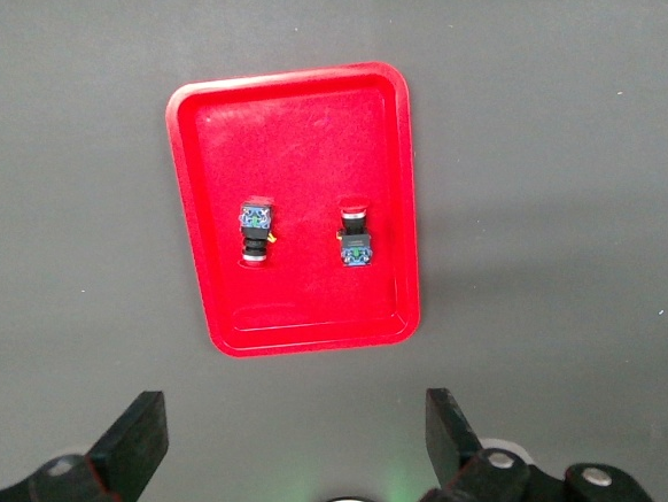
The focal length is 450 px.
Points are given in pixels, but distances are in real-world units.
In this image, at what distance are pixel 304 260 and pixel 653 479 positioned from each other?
2.023 ft

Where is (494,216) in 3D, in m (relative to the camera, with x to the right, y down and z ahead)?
(0.195, -0.042, 0.546)

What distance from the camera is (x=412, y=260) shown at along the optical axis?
53.9 cm

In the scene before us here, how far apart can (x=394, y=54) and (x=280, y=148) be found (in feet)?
0.538

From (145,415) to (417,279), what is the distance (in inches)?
17.45

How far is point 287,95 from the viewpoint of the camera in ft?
1.640

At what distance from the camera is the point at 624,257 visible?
564mm

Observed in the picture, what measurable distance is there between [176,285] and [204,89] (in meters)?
0.245

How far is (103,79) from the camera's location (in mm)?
492

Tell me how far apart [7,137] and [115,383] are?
0.341 meters

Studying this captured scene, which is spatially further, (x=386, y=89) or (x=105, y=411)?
(x=105, y=411)

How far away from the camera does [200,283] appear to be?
0.543 metres

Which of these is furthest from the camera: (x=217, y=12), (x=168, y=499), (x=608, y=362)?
(x=168, y=499)

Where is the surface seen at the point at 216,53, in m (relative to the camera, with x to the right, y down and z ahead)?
(-0.130, -0.218, 0.487)

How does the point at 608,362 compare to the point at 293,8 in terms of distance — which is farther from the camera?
the point at 608,362

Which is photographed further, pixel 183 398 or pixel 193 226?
pixel 183 398

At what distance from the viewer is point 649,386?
2.034 ft

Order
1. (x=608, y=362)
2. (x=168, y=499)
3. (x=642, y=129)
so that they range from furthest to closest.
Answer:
(x=168, y=499), (x=608, y=362), (x=642, y=129)

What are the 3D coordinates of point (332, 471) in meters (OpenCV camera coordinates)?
(-0.003, 0.327, 0.657)

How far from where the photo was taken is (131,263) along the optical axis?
557 mm

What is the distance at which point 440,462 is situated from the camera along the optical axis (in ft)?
0.435

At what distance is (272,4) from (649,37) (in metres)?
0.412

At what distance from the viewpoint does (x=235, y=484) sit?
2.170ft
